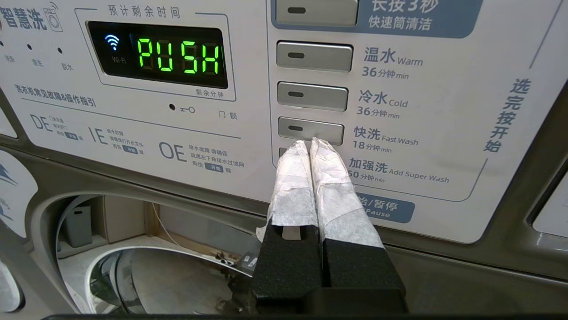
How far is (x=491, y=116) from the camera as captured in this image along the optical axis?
119mm

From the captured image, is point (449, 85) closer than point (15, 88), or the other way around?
point (449, 85)

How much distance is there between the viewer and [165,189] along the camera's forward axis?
7.36 inches

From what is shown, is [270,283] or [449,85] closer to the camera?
[270,283]

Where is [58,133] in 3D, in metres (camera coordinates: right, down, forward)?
(-0.156, -0.017, 0.194)

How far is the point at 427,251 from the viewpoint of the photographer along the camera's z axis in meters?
0.163

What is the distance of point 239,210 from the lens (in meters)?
0.181

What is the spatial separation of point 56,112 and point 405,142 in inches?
8.34

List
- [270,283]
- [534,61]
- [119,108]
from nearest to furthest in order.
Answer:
[270,283] < [534,61] < [119,108]

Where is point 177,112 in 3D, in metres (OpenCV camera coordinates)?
(-0.060, -0.026, 0.161)

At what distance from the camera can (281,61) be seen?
13.0 cm

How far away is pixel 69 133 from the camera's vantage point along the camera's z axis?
7.48 inches

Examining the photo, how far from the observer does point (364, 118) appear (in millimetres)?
135

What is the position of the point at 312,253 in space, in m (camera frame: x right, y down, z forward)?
(0.007, 0.026, 0.077)

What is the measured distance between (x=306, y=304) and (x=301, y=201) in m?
0.036

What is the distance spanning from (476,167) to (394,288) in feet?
0.302

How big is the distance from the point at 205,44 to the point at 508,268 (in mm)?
194

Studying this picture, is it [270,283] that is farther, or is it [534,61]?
[534,61]

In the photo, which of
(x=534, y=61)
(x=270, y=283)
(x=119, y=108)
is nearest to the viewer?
(x=270, y=283)

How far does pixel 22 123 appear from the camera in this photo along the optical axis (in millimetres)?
204

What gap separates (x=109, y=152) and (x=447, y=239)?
21.2cm

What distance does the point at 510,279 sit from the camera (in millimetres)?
153

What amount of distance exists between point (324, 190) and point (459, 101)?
0.072 m
